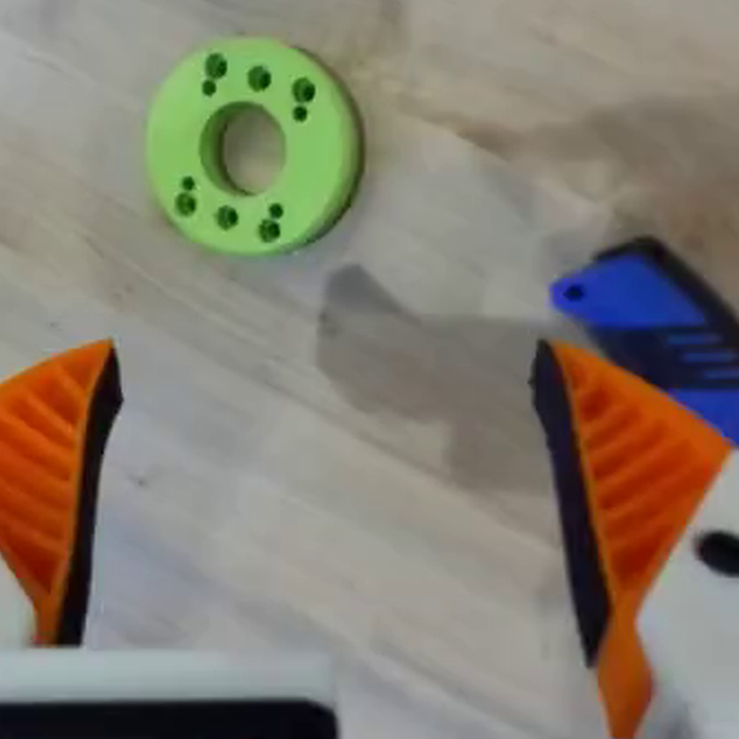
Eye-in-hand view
Q: how wide would u say the lime-green disc is
(in metres)
A: 0.089
